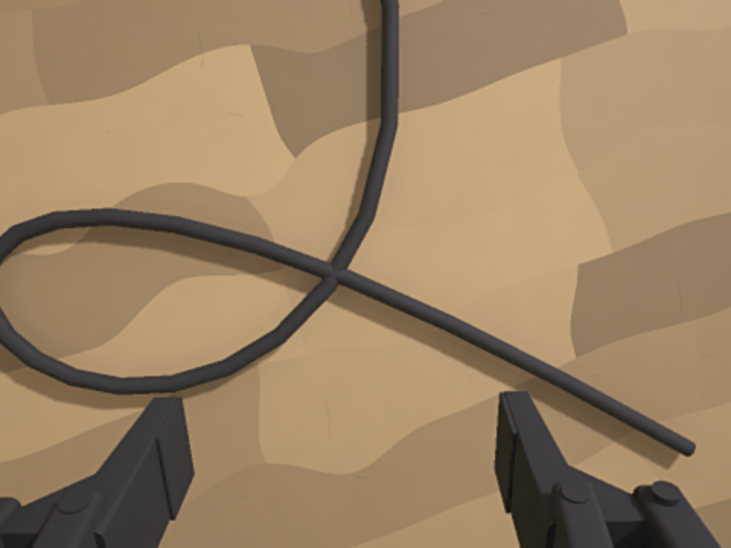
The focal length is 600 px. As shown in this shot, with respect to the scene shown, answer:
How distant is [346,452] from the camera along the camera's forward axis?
0.791ft

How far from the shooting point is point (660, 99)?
0.770ft

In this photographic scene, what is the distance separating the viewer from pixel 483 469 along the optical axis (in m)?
0.24

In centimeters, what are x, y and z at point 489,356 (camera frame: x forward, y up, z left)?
(24.0, -3.4, -5.0)

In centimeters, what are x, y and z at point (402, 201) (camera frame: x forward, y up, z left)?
(23.6, 2.9, -1.5)

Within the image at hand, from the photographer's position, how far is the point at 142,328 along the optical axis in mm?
237

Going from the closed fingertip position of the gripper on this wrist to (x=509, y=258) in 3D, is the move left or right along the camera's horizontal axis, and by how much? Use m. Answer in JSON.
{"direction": "right", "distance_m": 0.063}

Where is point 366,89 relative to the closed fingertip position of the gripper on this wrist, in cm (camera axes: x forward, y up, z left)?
(9.8, 10.9, -0.5)

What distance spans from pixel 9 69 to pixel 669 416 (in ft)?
0.96

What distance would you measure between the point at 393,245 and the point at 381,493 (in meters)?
0.10

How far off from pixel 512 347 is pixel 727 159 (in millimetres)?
118

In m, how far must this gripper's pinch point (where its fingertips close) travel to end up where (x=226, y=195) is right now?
0.13

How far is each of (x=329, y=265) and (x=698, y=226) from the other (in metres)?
0.15

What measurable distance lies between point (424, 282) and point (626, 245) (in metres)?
0.08

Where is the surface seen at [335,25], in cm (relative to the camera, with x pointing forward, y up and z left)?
(23.2, 9.7, 1.1)

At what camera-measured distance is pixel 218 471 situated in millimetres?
241

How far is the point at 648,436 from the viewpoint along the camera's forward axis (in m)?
0.24

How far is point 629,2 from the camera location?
0.23 meters

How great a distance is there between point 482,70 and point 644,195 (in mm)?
83

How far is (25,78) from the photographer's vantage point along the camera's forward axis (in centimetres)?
23.1

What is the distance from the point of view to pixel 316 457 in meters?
0.24
